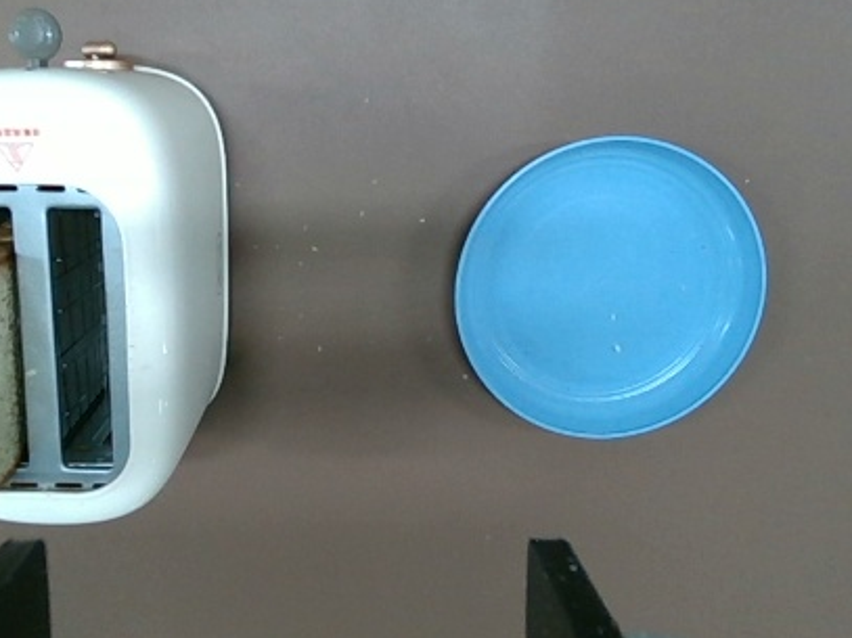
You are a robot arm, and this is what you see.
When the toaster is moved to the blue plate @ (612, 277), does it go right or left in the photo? Right
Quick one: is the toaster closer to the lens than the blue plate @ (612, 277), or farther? Closer
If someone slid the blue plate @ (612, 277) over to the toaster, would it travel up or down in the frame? Up
